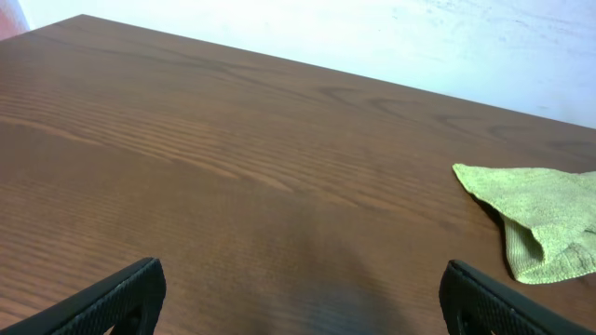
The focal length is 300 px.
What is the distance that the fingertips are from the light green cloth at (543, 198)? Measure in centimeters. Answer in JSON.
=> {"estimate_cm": 42.9}
